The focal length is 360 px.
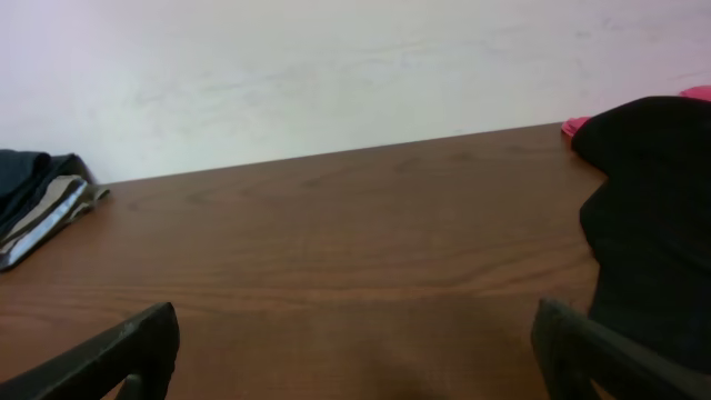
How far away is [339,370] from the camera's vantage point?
0.27 meters

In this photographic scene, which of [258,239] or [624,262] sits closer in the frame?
[624,262]

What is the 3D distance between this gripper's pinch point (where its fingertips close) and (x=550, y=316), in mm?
49

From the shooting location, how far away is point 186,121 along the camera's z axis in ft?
1.99

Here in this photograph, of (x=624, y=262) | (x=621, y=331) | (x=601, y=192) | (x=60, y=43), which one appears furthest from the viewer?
(x=60, y=43)

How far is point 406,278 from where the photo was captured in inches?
13.35

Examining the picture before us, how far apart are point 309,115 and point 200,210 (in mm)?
223

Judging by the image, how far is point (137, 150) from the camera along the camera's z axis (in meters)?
0.65

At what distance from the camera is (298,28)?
0.52m

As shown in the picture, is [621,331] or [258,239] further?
[258,239]

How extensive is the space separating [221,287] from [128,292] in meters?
0.11

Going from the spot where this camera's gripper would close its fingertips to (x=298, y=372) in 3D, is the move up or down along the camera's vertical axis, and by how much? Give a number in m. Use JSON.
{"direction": "down", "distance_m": 0.098}

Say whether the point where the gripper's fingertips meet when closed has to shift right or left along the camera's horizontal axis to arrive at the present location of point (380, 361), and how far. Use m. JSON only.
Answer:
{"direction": "right", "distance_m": 0.021}

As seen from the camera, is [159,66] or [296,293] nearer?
[296,293]

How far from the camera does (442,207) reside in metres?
0.43

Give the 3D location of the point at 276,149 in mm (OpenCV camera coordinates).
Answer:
(-131, -84, 619)

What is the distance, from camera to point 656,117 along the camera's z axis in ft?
1.45

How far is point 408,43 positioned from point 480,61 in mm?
109

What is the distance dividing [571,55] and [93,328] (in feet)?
2.23

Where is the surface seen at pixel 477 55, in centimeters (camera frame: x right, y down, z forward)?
(18.1, -20.7, 51.8)

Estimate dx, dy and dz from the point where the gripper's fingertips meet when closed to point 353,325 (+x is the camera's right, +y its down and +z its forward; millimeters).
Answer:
(2, 71, 208)

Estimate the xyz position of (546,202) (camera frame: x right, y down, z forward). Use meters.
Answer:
(0.215, 0.005, 0.399)

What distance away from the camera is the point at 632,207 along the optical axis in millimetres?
354

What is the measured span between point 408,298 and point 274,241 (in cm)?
18.2

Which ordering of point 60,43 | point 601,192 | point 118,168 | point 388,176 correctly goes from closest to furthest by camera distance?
1. point 601,192
2. point 388,176
3. point 60,43
4. point 118,168

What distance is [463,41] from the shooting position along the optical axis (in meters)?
0.51

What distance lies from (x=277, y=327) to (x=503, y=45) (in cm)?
47.7
